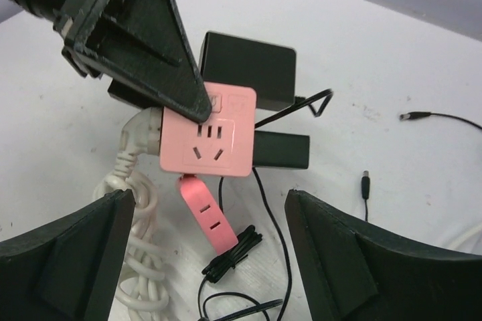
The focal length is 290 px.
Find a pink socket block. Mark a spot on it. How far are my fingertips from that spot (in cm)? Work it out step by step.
Where the fingertips would meet: pixel (208, 195), depth ≈ 14.9 cm
Pink socket block: pixel (205, 148), depth ≈ 18.3 cm
Ahead = object depth - fingertip depth = 18.3 - 14.9 = 3.4 cm
Right of the fingertips ≈ -0.3 cm
Down from the fingertips ≈ -2.5 cm
Total distance = sqrt(ahead^2 + right^2 + down^2) = sqrt(3.4^2 + (-0.3)^2 + (-2.5)^2) = 4.2 cm
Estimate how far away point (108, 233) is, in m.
0.117
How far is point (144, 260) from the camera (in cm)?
23.4
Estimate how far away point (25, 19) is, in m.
0.517
